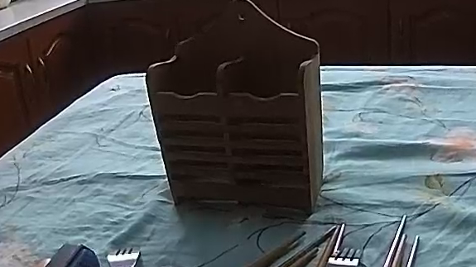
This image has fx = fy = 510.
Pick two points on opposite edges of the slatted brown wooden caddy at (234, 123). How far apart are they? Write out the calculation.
True size: about 19.2 cm
Edges: (232, 2), (236, 206)
Apparent size = sqrt((236 - 232)^2 + (206 - 2)^2) = 204 px
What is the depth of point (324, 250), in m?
0.40
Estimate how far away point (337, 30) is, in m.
1.60
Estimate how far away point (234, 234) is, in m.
0.43
